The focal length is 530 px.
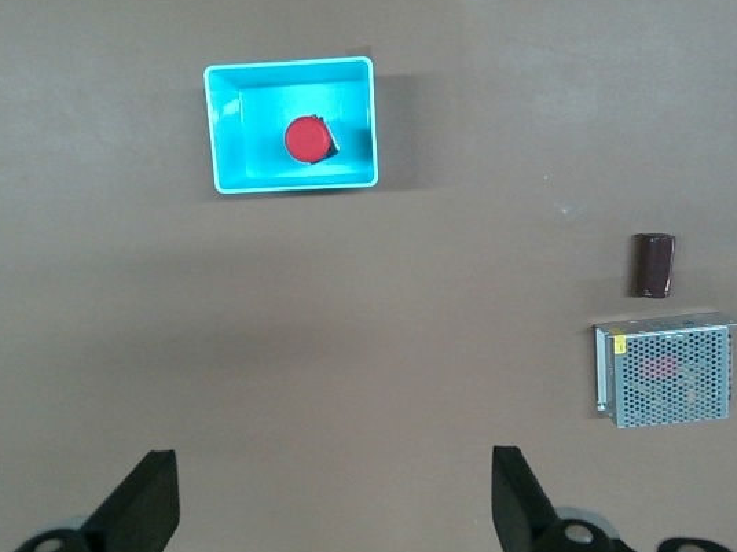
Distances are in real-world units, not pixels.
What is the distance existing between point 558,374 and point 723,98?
1.027ft

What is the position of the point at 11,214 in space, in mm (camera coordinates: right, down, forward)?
(-373, -64, 553)

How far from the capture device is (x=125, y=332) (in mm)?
576

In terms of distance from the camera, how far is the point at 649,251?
515 millimetres

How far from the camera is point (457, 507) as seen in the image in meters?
0.604

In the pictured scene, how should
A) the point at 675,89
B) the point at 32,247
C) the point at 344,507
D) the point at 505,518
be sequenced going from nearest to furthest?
the point at 505,518, the point at 675,89, the point at 32,247, the point at 344,507

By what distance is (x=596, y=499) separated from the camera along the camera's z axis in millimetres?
594

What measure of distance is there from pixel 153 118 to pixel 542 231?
0.404 m

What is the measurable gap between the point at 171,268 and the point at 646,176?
48.9 cm

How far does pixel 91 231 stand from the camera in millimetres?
553

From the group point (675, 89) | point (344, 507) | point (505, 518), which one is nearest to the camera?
point (505, 518)

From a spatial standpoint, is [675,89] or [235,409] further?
[235,409]

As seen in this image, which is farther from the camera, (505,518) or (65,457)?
(65,457)

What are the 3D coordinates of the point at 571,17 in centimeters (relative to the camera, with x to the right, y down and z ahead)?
(18.9, -24.2, 48.6)

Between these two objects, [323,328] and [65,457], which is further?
[65,457]

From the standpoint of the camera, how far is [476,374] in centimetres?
56.8

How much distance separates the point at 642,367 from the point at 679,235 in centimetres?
13.7

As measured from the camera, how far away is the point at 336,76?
48.4cm

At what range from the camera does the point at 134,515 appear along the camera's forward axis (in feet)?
0.410

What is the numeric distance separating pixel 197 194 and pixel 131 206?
71 mm

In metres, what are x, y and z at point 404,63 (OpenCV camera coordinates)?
(0.035, -0.203, 0.502)

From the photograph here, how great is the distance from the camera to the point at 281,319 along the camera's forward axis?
56.4 centimetres

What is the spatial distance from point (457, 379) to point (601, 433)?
169mm
